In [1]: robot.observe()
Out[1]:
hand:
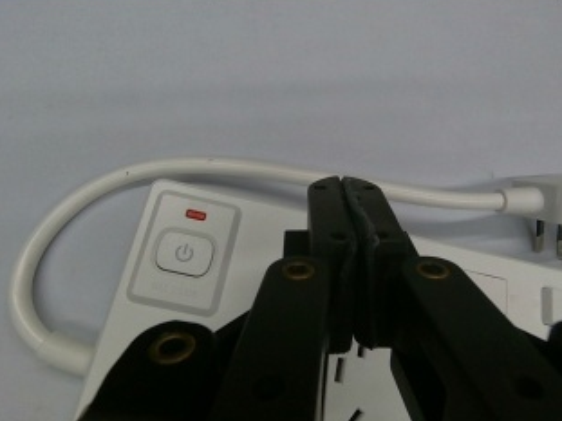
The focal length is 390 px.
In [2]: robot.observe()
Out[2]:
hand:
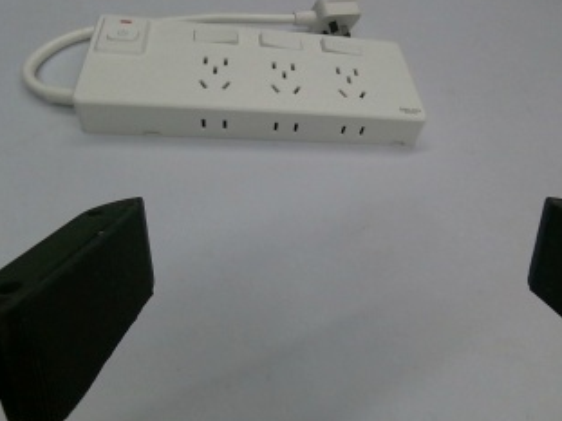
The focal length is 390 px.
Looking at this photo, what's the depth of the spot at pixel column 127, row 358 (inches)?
6.9 in

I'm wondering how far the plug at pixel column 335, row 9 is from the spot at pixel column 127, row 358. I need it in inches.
10.6 in

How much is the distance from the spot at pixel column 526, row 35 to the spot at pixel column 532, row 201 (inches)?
8.9 in

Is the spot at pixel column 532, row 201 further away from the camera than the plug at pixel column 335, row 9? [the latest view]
no

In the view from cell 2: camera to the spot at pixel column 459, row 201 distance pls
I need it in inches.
9.6 in

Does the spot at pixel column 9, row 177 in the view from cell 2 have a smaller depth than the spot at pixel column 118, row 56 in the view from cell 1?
no

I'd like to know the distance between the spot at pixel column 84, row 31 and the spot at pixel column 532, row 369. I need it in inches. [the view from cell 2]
13.7 in

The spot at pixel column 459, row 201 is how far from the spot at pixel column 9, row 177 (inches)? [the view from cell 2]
10.2 in

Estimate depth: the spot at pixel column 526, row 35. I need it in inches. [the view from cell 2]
14.7 in

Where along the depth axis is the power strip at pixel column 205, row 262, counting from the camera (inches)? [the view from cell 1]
5.2 in

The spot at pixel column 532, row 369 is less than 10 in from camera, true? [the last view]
yes

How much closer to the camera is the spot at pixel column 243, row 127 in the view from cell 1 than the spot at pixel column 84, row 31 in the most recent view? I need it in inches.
4.2 in

